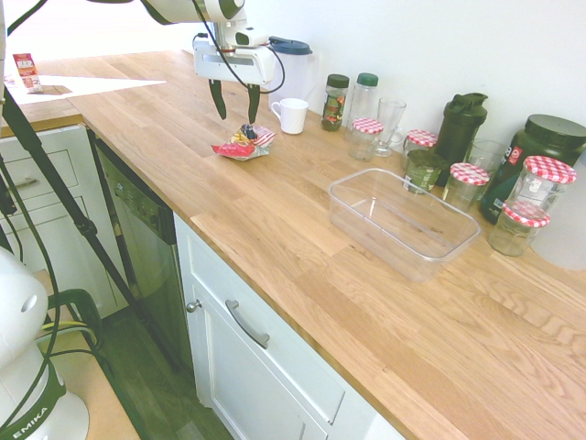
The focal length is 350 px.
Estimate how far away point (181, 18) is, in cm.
66.2
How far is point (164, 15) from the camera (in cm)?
65.6
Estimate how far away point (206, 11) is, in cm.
64.0
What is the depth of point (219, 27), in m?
0.73
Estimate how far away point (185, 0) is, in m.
0.63
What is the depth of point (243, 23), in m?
0.74
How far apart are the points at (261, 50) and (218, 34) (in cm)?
9.4
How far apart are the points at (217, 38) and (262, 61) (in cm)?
10.5
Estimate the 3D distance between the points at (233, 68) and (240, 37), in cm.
7.7
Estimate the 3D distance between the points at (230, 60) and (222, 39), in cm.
5.2
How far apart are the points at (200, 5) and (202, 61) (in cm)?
19.7
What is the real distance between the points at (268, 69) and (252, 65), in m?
0.04
